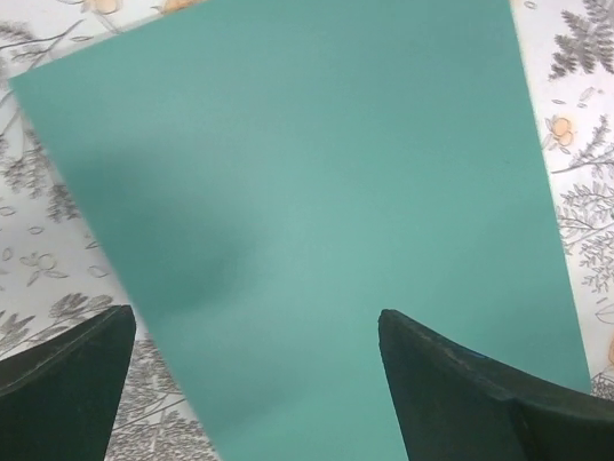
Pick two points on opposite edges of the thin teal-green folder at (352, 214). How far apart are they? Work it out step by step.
Actual span ≈ 23.6 cm
Edges: (150, 329), (530, 114)
Apparent span = √((530 - 150)² + (329 - 114)²) = 437 px
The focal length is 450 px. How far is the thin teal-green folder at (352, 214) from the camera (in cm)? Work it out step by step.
Distance = focal length × actual span / apparent span = 450 × 23.6 / 437 = 24.3 cm
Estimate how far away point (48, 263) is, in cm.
21.7
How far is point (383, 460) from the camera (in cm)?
28.4
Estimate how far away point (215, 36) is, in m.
0.20
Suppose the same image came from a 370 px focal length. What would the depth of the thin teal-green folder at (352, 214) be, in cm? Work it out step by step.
Distance = focal length × actual span / apparent span = 370 × 23.6 / 437 = 20.0 cm
